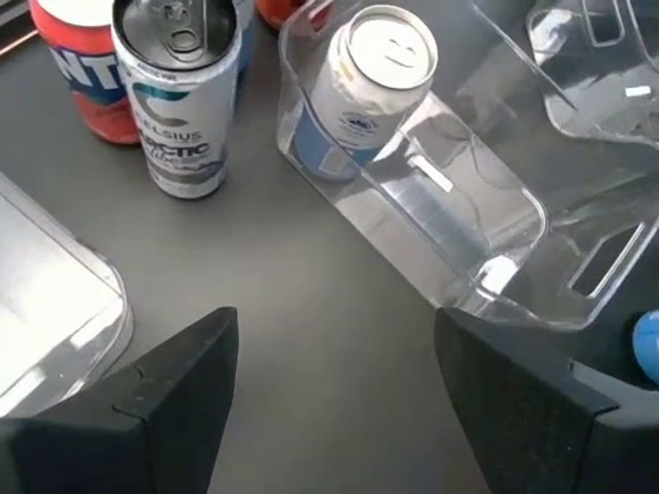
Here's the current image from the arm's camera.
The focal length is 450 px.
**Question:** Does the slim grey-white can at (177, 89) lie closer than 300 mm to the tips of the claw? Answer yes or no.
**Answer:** Yes

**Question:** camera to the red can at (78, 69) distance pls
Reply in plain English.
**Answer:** That's 247 mm.

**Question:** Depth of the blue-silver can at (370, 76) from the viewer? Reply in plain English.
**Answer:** 245 mm from the camera.

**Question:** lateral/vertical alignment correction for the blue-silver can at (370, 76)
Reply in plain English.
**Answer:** Jog 27 mm right and 63 mm up.

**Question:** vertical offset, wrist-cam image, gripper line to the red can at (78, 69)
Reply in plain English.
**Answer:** The red can at (78, 69) is 67 mm up.

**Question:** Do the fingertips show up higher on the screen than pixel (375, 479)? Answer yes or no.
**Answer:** Yes.

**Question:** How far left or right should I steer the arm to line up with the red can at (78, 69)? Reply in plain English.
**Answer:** Something like 135 mm left.

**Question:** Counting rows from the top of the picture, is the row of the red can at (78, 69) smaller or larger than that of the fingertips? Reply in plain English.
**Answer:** The row number is smaller for the red can at (78, 69).

